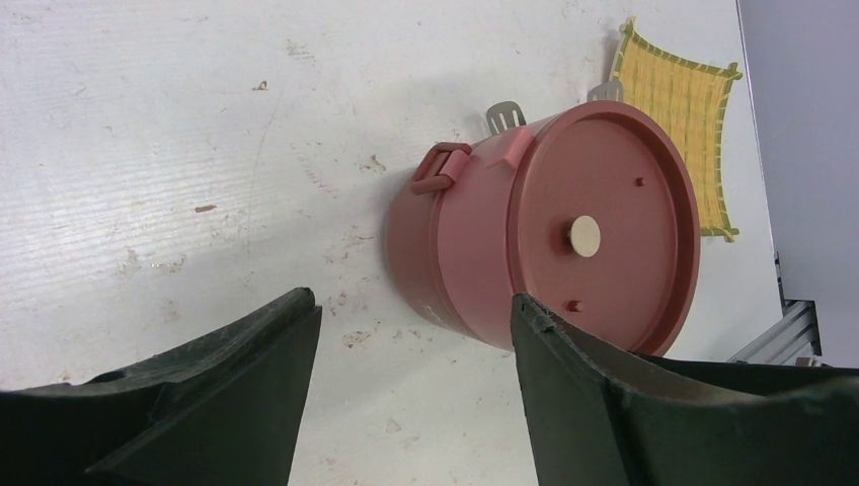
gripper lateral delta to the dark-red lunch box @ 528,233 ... right: 5.1 cm
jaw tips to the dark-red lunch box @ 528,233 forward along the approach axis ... 5.3 cm
